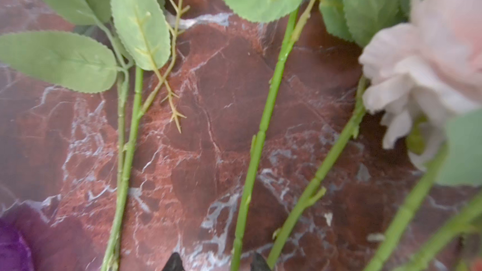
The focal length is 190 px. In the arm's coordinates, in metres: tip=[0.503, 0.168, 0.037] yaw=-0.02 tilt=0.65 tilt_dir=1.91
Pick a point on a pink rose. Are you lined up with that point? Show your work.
Pink rose: pixel (426, 60)
Going straight down, the gripper lands at: (221, 245)
Gap right in the image ≈ 0.079 m
Gap up in the image ≈ 0.074 m
Image right, in the arm's axes = (cos(yaw), sin(yaw)) = (cos(-0.02), sin(-0.02)) = (1.000, -0.020)
Image up, in the arm's axes = (-sin(yaw), cos(yaw)) = (0.020, 1.000)
Move = gap right × image right + gap up × image up = 0.079 × (1.000, -0.020) + 0.074 × (0.020, 1.000) = (0.080, 0.072) m
Goal = tip + move = (0.503, 0.168) + (0.080, 0.072) = (0.583, 0.240) m
Distance to move = √(0.080² + 0.072²) = 0.108 m
Lined up (within 0.02 m)? 0.108 ≥ 0.02, so no
